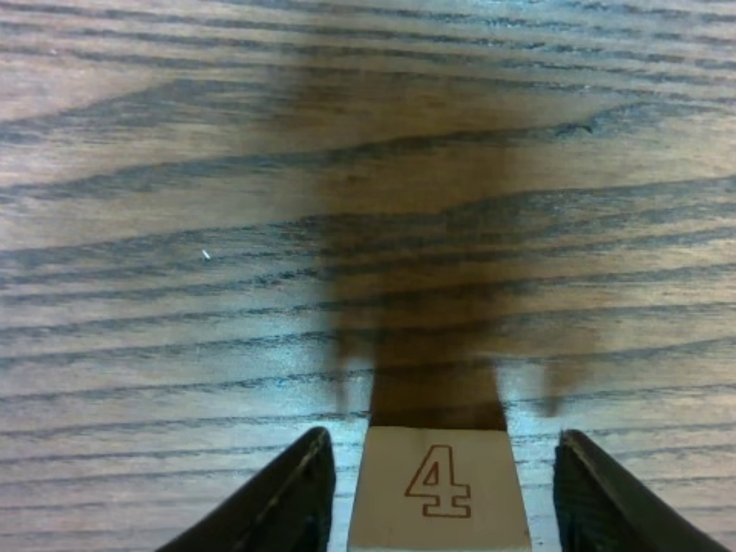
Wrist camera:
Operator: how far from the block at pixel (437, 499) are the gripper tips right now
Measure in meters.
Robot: 0.009 meters from the fingertips.
